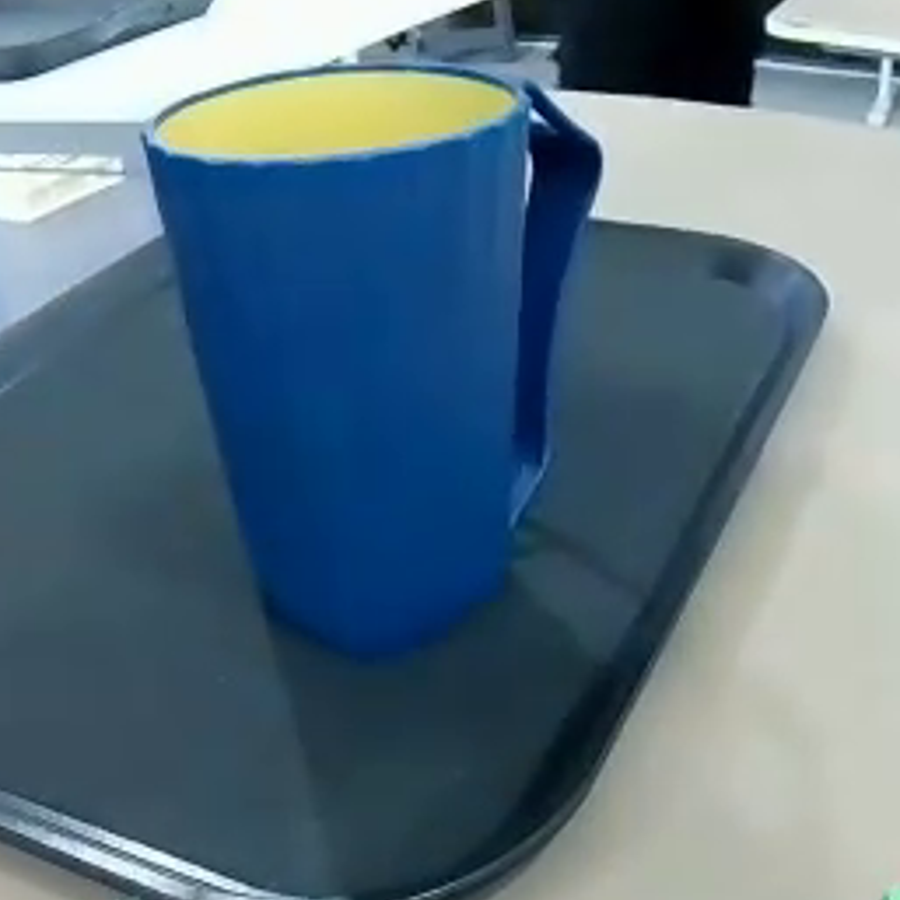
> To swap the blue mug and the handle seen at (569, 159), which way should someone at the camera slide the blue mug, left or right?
right
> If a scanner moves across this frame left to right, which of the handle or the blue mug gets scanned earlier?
the blue mug
